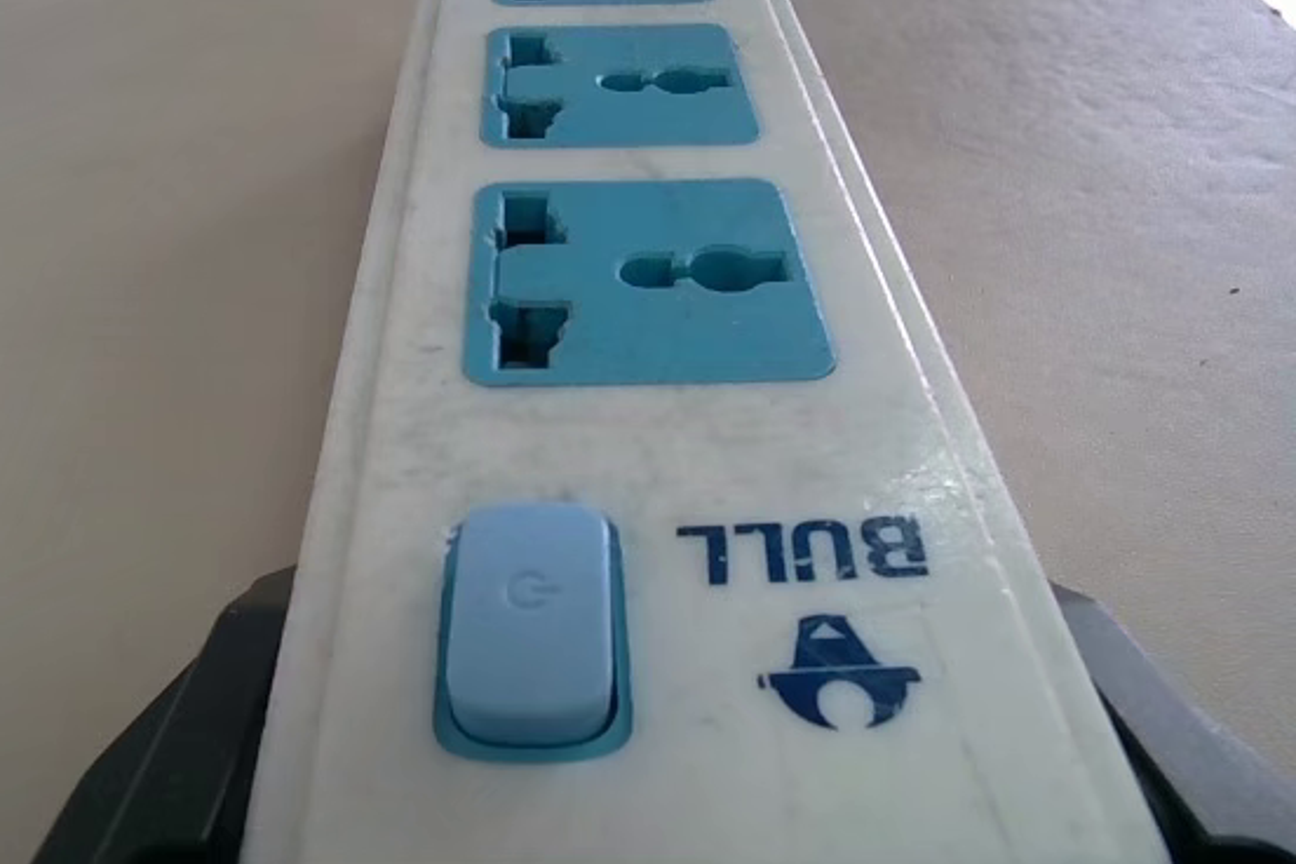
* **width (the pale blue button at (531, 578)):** 11 millimetres
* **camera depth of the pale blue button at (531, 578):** 63 millimetres
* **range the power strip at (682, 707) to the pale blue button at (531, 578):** 13 millimetres
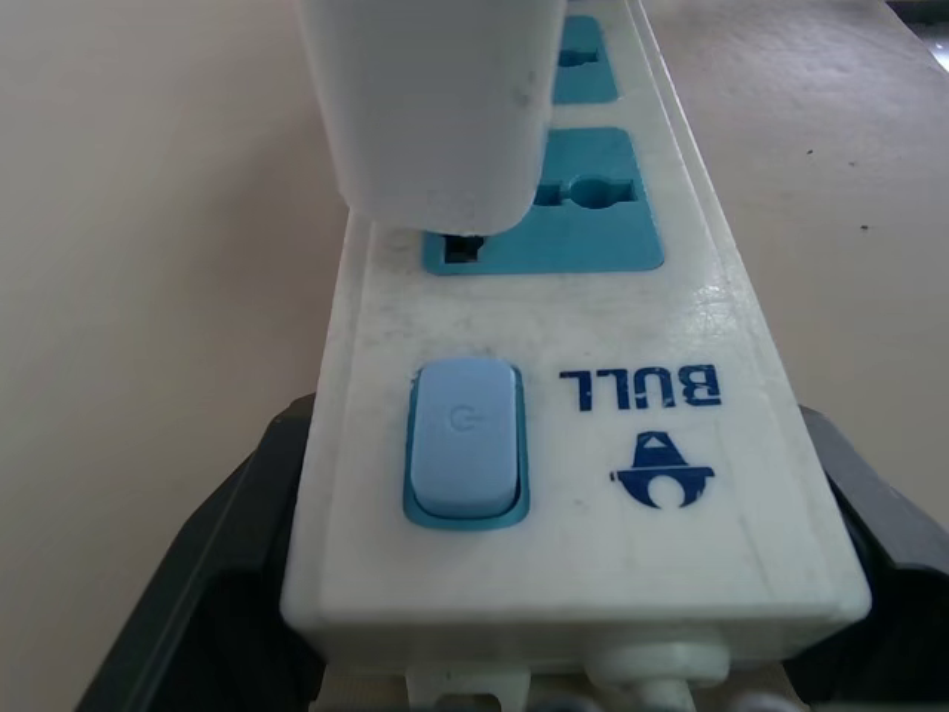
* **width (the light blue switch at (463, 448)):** 11 millimetres
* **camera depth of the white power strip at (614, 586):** 56 millimetres
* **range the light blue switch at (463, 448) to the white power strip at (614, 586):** 20 millimetres
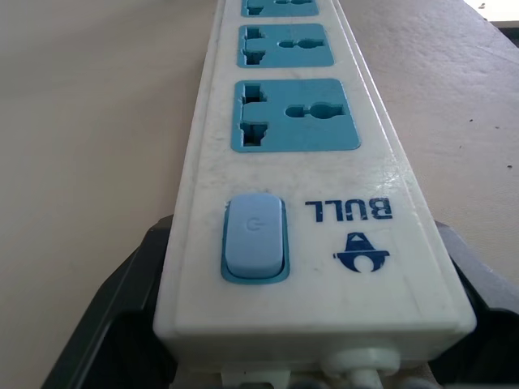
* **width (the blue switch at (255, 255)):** 12 millimetres
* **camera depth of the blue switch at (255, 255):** 59 millimetres
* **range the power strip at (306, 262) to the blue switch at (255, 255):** 10 millimetres
